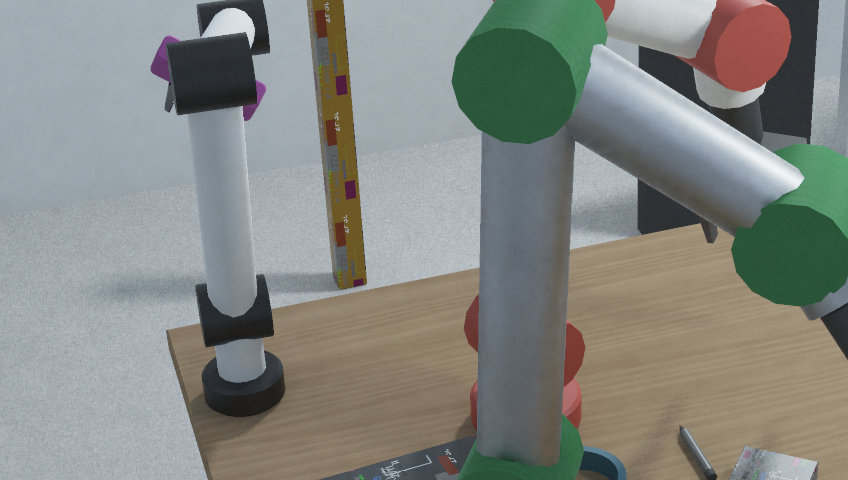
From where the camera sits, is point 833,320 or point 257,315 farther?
point 257,315

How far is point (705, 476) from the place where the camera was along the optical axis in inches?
70.23

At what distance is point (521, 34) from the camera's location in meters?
1.278

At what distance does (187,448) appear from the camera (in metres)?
3.380

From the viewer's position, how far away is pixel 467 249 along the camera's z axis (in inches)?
155.46

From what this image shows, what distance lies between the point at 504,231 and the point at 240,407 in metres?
0.610

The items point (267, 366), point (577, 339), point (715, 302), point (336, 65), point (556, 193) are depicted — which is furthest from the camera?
point (336, 65)

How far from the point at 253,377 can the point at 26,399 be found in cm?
174.7

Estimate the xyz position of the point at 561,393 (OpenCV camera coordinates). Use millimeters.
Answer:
(115, 128, 1490)

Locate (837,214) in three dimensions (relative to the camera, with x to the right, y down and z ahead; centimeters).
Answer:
(32.1, -2.0, 138.8)

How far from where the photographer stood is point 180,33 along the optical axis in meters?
4.087

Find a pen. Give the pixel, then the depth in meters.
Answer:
(697, 453), 1.806 meters

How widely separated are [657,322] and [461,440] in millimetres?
325

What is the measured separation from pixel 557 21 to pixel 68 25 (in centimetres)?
287.1

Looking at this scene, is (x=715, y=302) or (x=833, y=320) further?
(x=715, y=302)

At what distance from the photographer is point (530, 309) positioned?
1420 millimetres

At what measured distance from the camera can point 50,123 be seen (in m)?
4.115

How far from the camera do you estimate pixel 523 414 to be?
4.840ft
